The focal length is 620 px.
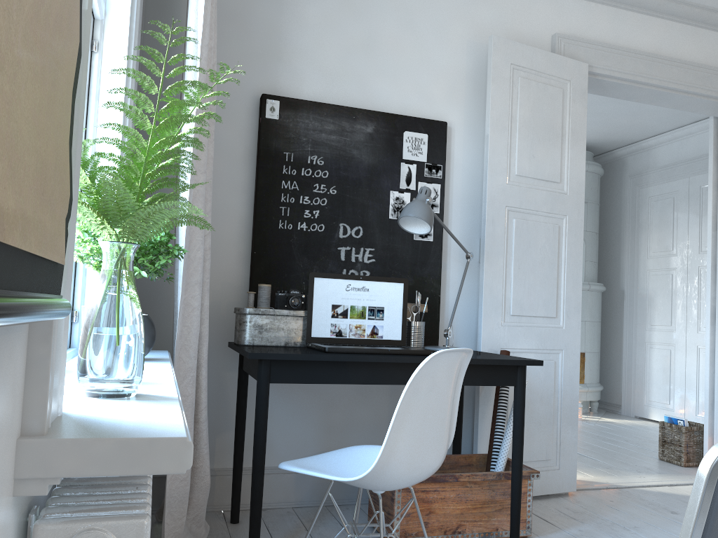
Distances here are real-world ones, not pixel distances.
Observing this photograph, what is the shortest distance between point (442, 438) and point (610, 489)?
212 centimetres

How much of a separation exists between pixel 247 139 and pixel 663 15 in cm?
261

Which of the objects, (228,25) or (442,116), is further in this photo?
(442,116)

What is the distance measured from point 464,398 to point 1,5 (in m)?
3.03

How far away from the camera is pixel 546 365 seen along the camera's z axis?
323 centimetres

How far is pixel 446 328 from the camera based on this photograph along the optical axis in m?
3.19

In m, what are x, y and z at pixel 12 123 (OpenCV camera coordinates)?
(-0.24, -0.11, 0.43)

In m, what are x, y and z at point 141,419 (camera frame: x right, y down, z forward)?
(-0.29, 0.19, 0.83)

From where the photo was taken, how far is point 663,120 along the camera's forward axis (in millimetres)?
5705

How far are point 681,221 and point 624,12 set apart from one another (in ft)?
9.39

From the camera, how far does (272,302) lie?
286 cm

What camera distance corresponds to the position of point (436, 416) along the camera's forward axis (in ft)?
5.82

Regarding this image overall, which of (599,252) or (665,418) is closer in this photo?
(665,418)

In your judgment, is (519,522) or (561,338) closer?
(519,522)

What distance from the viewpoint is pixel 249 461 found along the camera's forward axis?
112 inches

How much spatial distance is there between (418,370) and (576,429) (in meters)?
2.01

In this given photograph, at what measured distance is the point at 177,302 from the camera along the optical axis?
7.53ft

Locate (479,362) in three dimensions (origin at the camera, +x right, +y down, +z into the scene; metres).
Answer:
(0.46, 0.31, 2.37)

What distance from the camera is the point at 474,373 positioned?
2.42 m

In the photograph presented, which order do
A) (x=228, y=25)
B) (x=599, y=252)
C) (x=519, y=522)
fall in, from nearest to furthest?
(x=519, y=522) < (x=228, y=25) < (x=599, y=252)

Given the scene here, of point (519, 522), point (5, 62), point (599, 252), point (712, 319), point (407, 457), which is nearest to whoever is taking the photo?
point (5, 62)

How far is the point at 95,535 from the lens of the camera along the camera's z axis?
0.72 metres

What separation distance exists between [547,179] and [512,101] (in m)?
0.45
